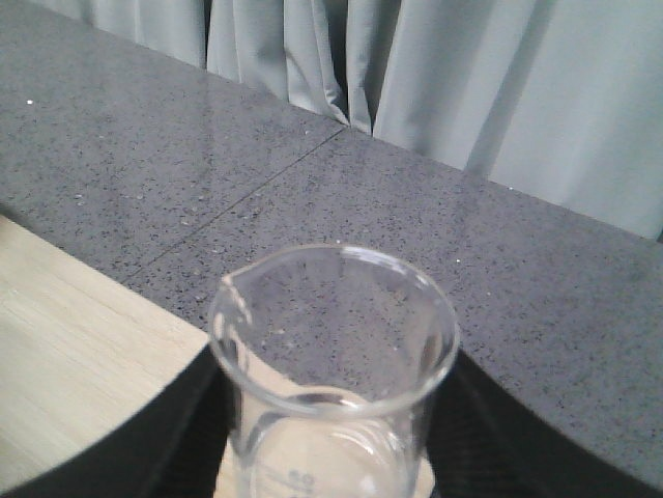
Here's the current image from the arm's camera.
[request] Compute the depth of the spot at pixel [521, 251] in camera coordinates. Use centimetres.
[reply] roughly 41.9 centimetres
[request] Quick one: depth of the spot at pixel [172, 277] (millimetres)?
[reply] roughly 332 millimetres
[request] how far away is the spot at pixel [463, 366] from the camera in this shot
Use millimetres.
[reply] roughly 99 millimetres
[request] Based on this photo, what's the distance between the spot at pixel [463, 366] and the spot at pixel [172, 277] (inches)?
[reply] roughly 10.5 inches
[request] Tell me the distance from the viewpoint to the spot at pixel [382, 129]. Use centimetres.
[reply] roughly 53.8 centimetres
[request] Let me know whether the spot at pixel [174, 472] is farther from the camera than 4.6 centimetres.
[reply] yes
